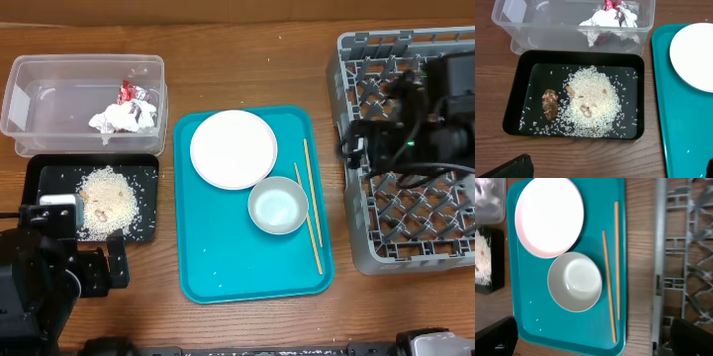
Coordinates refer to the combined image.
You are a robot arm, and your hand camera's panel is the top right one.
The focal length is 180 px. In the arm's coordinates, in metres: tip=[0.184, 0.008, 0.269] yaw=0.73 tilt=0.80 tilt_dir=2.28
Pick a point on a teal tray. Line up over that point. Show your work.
Teal tray: pixel (693, 161)
Where the gripper would land: (616, 165)
Error right in the image ≈ 0.153 m
Error up in the image ≈ 0.009 m
Image right, in the arm's axes = (cos(yaw), sin(yaw)) = (cos(0.73), sin(0.73)) = (0.745, 0.667)
Image up, in the arm's axes = (-sin(yaw), cos(yaw)) = (-0.667, 0.745)
Move = error right * image right + error up * image up = 0.153 * (0.745, 0.667) + 0.009 * (-0.667, 0.745) = (0.108, 0.109) m
Goal = tip + move = (0.184, 0.008) + (0.108, 0.109) = (0.292, 0.117) m
Length of the move = sqrt(0.108^2 + 0.109^2) = 0.153 m
Lined up to begin with (within 0.02 m)? 0.153 >= 0.02, so no
